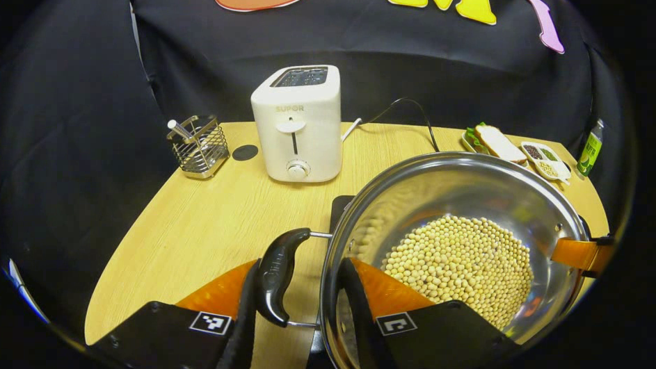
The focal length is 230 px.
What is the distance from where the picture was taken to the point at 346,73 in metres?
0.47

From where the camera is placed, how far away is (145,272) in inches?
7.49

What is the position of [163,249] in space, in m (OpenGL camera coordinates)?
(-0.213, -0.103, -0.223)

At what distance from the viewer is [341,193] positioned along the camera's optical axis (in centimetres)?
31.8

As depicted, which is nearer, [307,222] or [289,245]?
[289,245]

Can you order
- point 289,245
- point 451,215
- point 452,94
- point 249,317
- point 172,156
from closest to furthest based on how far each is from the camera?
point 249,317 → point 289,245 → point 451,215 → point 452,94 → point 172,156

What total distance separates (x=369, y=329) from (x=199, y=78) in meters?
0.65

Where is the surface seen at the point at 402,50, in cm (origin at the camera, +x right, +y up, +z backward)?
(19.0, 36.4, -42.6)

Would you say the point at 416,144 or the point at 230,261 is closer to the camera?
the point at 230,261

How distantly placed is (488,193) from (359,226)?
16.0cm

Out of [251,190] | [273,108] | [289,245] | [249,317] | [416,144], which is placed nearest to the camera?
[249,317]

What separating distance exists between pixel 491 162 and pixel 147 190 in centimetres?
76.6

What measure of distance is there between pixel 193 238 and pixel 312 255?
156 mm

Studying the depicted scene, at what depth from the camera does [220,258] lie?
0.746 ft

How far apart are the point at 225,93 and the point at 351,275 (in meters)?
0.58

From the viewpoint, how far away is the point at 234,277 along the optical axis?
11.0cm

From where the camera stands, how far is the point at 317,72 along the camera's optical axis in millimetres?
319

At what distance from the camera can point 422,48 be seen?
0.42 meters

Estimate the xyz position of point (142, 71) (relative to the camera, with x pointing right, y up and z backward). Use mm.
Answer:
(-496, 339, -364)

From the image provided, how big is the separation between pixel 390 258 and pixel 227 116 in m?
0.56

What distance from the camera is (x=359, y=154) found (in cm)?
39.7

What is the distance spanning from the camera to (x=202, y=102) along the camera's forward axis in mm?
507
